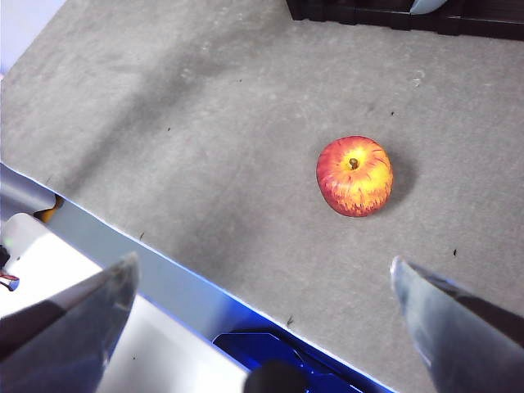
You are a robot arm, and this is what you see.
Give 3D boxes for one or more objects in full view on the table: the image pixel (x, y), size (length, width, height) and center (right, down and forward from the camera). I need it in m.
red yellow apple: [354, 173], [0.066, 0.063, 0.064], [0.092, -0.012, 0.353] m

